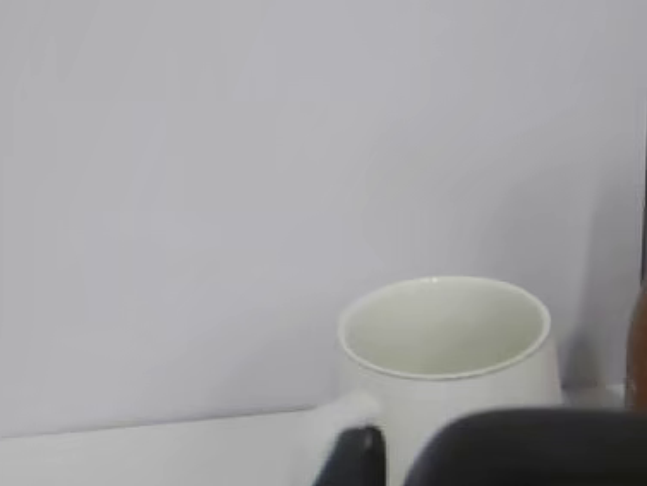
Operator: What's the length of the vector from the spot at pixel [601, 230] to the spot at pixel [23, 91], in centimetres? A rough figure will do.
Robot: 27 cm
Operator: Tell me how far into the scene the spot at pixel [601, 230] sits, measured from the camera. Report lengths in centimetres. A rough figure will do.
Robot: 40 cm
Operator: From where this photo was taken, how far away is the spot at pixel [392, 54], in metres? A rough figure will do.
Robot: 0.37 m
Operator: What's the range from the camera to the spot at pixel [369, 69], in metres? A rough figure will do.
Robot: 0.37 m
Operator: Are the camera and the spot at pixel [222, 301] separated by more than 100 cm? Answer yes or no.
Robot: No
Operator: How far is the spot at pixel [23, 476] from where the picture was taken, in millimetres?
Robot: 402 mm
